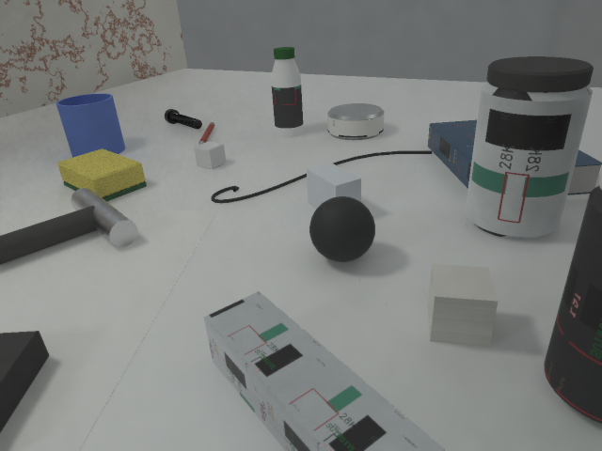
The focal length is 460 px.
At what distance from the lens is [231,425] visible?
0.252m

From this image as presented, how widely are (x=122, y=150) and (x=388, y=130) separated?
404mm

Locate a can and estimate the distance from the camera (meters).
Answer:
[356, 121], 0.655 meters

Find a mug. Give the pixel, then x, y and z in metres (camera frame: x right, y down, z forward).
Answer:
[90,123], at (-0.291, -0.141, 0.634)

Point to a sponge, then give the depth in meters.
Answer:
[102,174], 0.517 meters

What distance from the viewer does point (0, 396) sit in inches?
10.10

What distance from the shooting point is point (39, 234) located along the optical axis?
0.420 metres

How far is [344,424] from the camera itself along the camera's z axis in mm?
205

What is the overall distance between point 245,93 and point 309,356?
0.838 meters

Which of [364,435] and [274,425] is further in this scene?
[274,425]

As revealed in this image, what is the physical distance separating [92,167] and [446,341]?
1.441 feet

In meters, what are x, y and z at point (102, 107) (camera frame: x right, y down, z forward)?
(-0.276, -0.164, 0.638)

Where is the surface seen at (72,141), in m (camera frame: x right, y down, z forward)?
(-0.322, -0.119, 0.647)

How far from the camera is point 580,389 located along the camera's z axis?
236mm

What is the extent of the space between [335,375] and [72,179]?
1.475 ft

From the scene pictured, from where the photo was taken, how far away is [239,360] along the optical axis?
0.249 meters

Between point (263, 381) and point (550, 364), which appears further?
point (550, 364)

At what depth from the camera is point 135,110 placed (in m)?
0.909

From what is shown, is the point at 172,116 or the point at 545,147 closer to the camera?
the point at 545,147

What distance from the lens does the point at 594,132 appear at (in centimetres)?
64.4
